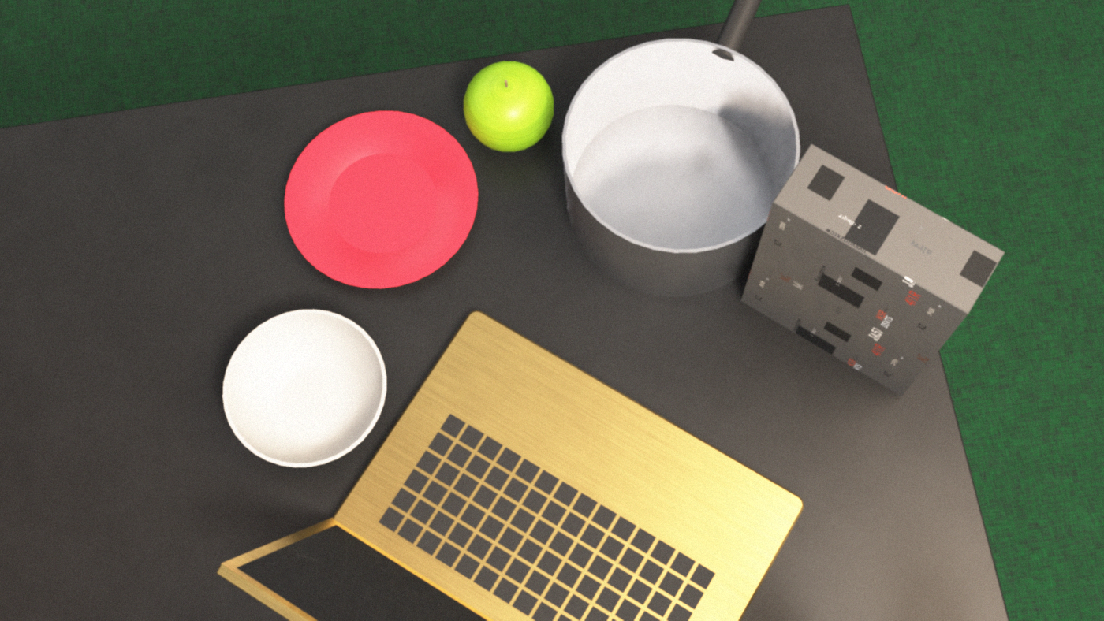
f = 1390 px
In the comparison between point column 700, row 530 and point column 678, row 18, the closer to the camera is point column 700, row 530.
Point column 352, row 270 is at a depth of 1.25 meters.
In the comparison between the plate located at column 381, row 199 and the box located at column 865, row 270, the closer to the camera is the box.
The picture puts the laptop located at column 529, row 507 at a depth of 1.17 meters.
